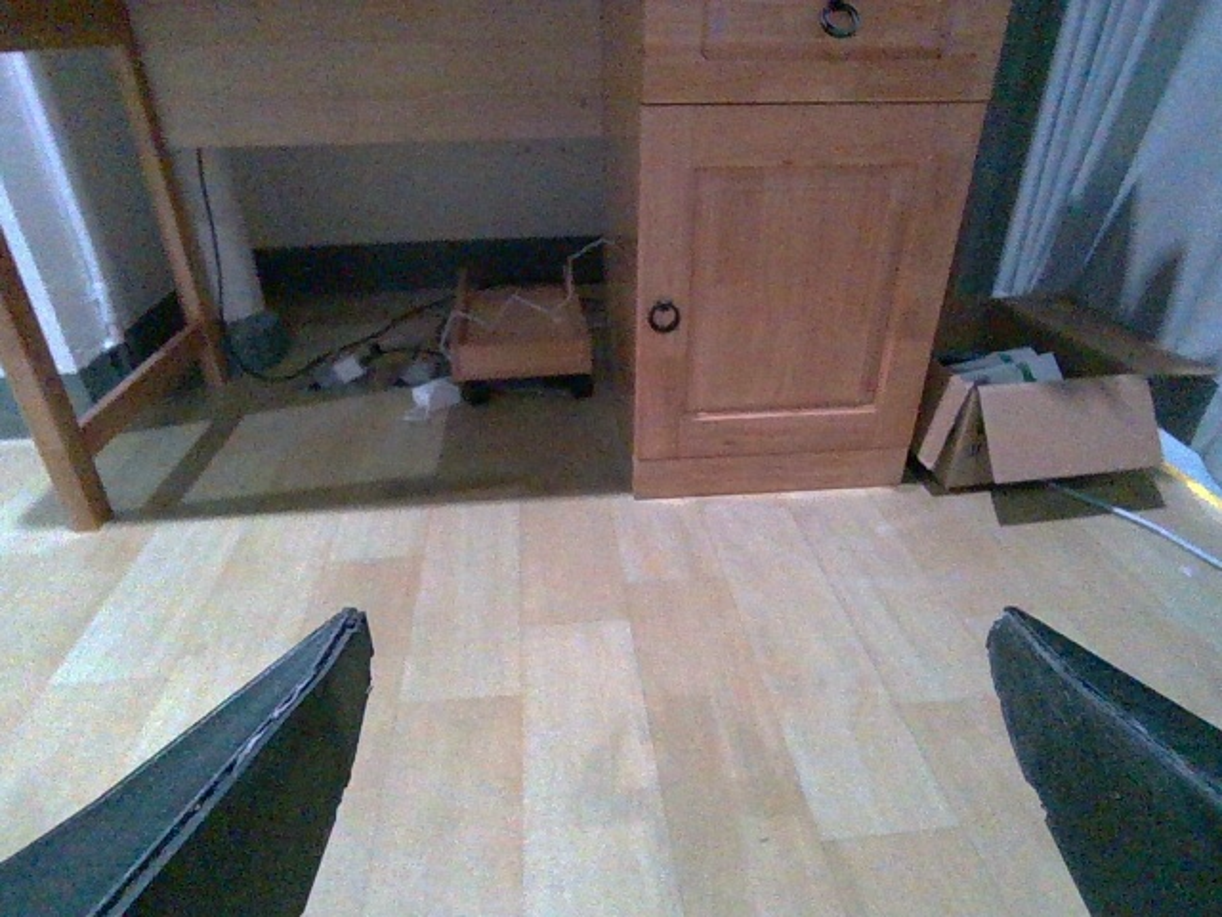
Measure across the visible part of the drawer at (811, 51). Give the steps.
Physical size: about 40.5 cm
Opposite edges: (646, 51), (999, 51)
Size in pixels = 999 - 646 = 353 px
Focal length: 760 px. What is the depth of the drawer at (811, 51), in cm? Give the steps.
Distance from the camera = focal length * physical size / size in pixels = 760 * 40.5 / 353 = 87.2 cm
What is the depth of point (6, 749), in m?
0.735
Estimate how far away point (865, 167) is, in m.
0.912
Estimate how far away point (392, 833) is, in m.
0.664
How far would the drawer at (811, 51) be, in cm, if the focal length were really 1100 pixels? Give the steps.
Distance from the camera = focal length * physical size / size in pixels = 1100 * 40.5 / 353 = 126.2 cm
